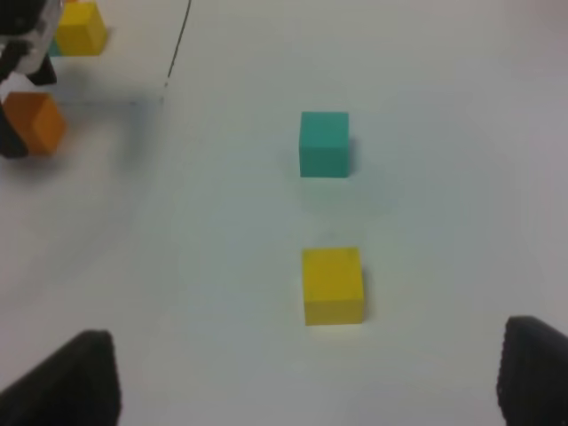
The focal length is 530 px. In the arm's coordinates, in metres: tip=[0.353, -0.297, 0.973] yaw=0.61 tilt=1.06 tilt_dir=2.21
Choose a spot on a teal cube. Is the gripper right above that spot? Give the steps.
Teal cube: pixel (323, 143)
Spot straight below the gripper: below the image
Gap right in the image ≈ 0.021 m
Gap up in the image ≈ 0.264 m
Image right, in the arm's axes = (cos(yaw), sin(yaw)) = (cos(0.61), sin(0.61)) = (0.820, 0.573)
Image up, in the arm's axes = (-sin(yaw), cos(yaw)) = (-0.573, 0.820)
Move = gap right * image right + gap up * image up = 0.021 * (0.820, 0.573) + 0.264 * (-0.573, 0.820) = (-0.134, 0.229) m
Goal = tip + move = (0.353, -0.297) + (-0.134, 0.229) = (0.219, -0.068) m
Length of the move = sqrt((-0.134)^2 + 0.229^2) = 0.265 m
Lined up (within 0.02 m)? 0.265 >= 0.02, so no
